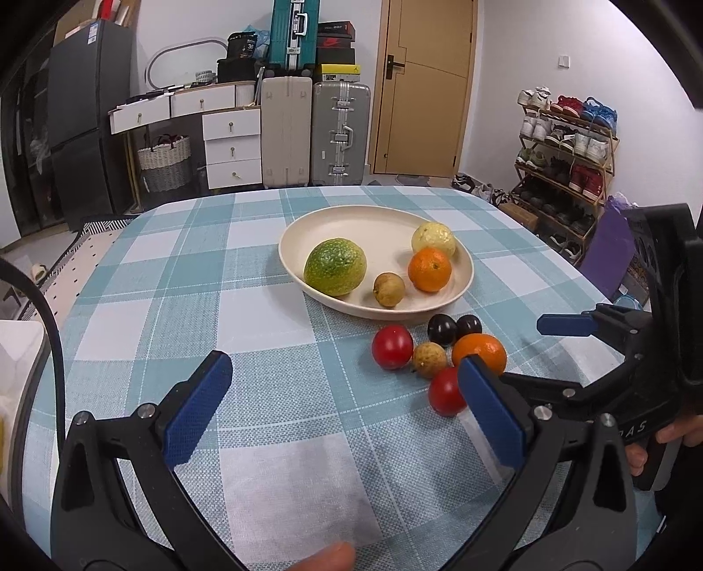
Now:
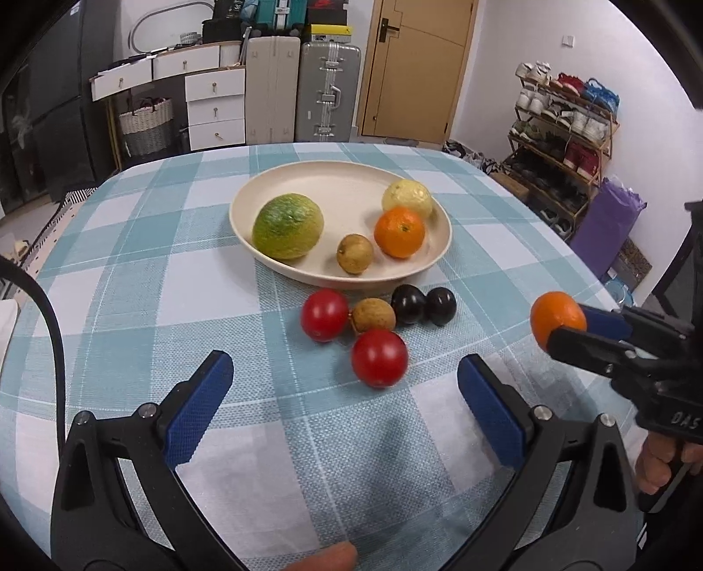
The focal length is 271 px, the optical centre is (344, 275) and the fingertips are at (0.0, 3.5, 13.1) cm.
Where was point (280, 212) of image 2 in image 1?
[331, 255]
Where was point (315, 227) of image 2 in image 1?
[361, 268]
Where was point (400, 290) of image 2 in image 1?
[435, 319]
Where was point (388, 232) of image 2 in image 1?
[421, 270]
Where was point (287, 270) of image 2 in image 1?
[339, 304]
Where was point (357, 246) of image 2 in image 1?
[388, 283]
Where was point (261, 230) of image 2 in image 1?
[315, 271]
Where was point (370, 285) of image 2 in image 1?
[407, 316]
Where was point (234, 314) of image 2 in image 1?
[292, 344]
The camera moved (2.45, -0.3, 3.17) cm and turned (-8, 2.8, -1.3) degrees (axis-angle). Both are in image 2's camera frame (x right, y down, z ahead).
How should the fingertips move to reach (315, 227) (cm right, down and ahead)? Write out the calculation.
In image 1: (361, 268)
Lens distortion: small
With the camera's turn undone = (361, 268) rotated by (8, -2.8, 1.3) degrees = (348, 230)
Shift in x = 348 − 315 = 33 px
Pixels from centre = 348 − 344 = 4 px
Depth = (focal length × move right − pixels from centre × move ahead) ÷ shift = (271 × 2.45 − 4 × 3.17) ÷ 33 = (663.95 − 12.68) ÷ 33 = 651.27 ÷ 33 = 19.7 cm
Right of the camera = (x − centre x) × depth ÷ focal length = (315 − 344) × 19.7 ÷ 271 = -2.1 cm
Down from the camera = (y − centre y) × depth ÷ focal length = (227 − 275) × 19.7 ÷ 271 = -3.5 cm
Offset = (right, down, depth) − fingertips = (-2.1, -3.5, 19.7) − (0.0, 3.5, 13.1) = (-2.1, -7.0, 6.6) cm
If I closed now, would that point be between the fingertips? no
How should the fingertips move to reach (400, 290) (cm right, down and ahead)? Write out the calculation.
In image 1: (435, 319)
Lens distortion: too large to triangulate
Depth by eye ≈ 18.3 cm
Right of the camera = (x − centre x) × depth ÷ focal length = (400 − 344) × 18.3 ÷ 271 = 3.8 cm
Down from the camera = (y − centre y) × depth ÷ focal length = (290 − 275) × 18.3 ÷ 271 = 1.0 cm
Offset = (right, down, depth) − fingertips = (3.8, 1.0, 18.3) − (0.0, 3.5, 13.1) = (3.8, -2.5, 5.2) cm
If I closed now, would that point be between the fingertips? no
